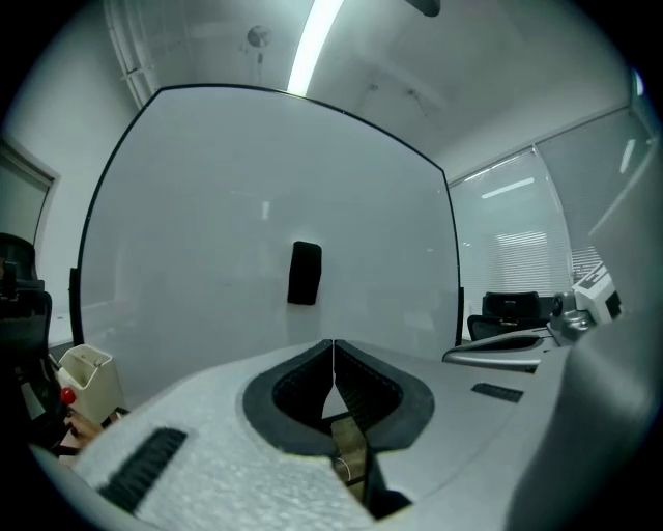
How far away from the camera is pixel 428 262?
45.9 cm

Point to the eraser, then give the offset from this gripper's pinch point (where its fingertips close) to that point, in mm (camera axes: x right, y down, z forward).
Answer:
[304,273], offset (-56, -39, 154)

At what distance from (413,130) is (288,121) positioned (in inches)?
114.07

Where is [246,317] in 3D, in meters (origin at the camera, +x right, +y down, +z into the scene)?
(-0.150, 0.093, 0.245)

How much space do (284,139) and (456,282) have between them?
0.758 metres

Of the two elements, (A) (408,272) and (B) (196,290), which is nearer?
(B) (196,290)

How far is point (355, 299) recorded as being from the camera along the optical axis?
335 mm

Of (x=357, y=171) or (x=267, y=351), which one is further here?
(x=357, y=171)

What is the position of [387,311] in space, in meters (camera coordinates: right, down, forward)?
(0.139, 0.117, 0.368)

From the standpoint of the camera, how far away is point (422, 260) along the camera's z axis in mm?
446

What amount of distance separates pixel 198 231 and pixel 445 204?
2.730 ft

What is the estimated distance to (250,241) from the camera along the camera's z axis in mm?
262

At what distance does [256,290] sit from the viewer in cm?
25.8

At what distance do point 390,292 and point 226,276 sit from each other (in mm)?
359

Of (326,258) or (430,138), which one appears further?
(430,138)

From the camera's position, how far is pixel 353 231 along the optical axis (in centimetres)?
35.2

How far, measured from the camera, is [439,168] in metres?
0.600

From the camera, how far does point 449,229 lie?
0.550 m
